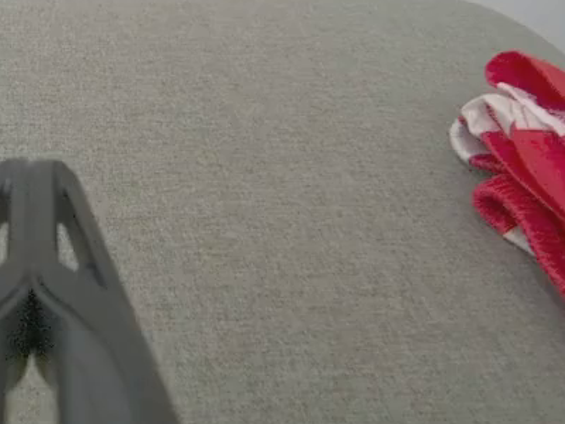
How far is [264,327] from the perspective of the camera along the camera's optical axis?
0.769 ft

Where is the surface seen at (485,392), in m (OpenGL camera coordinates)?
(0.054, -0.050, -0.242)

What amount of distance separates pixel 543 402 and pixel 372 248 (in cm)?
6.5

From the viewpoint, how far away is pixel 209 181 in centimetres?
27.8

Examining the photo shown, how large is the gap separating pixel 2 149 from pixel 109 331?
0.21 meters

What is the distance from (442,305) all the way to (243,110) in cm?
11.2

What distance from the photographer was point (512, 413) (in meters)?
0.24

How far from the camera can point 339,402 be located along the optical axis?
0.22m

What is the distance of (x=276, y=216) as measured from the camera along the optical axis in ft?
0.89

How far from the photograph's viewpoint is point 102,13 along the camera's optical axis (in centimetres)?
36.7

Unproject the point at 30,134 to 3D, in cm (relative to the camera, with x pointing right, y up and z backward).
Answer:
(-9.8, 2.9, -27.0)

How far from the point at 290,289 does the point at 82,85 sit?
5.20 inches

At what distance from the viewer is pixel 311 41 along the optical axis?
38.6cm

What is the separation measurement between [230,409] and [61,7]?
0.25 m

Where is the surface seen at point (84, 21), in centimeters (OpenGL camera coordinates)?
(-10.0, 9.9, -35.5)

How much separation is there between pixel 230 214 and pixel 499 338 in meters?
0.09

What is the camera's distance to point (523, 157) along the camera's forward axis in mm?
283

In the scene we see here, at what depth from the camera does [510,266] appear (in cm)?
28.5
